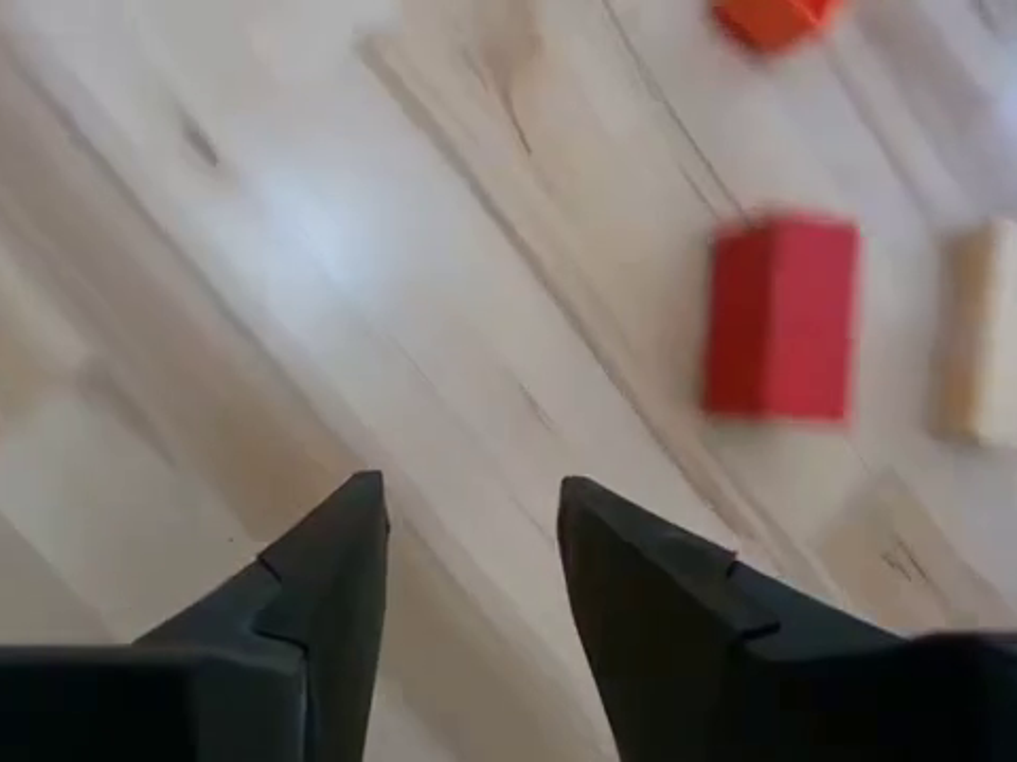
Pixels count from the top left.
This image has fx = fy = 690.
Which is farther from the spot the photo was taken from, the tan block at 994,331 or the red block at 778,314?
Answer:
Farther: the tan block
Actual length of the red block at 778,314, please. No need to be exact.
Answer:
6 cm end to end.
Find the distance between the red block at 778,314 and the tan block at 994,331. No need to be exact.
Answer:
Approximately 10 cm.
